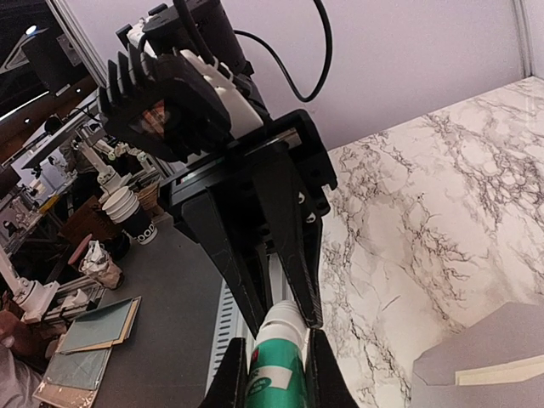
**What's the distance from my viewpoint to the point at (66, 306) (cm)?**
63.3 centimeters

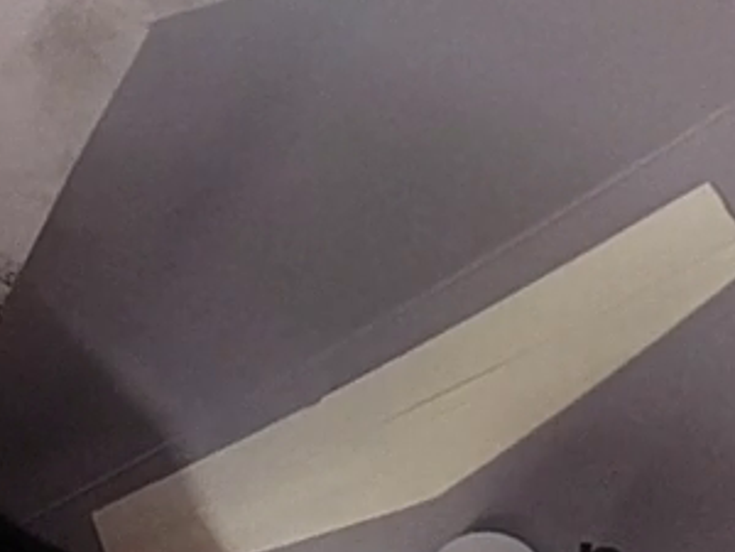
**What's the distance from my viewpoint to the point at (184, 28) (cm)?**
15.8 centimeters

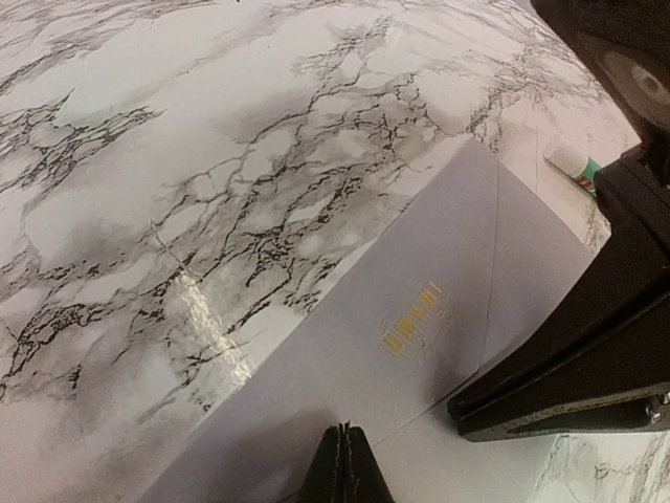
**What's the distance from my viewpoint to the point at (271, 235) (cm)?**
12.3 centimeters

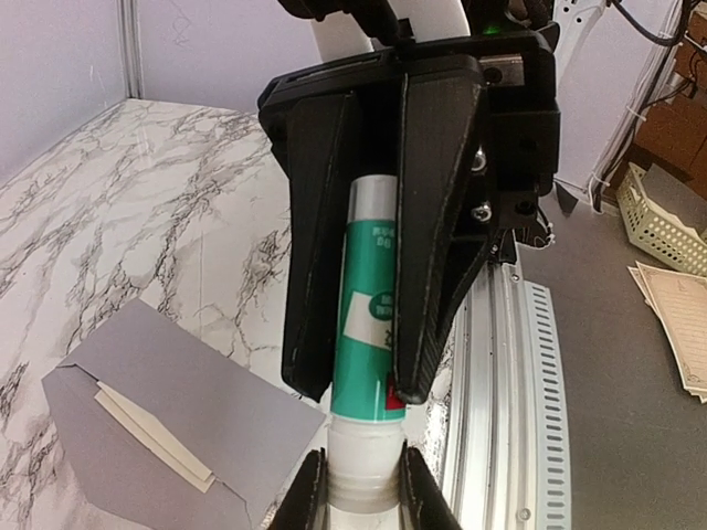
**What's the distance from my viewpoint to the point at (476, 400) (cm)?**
31.1 centimeters

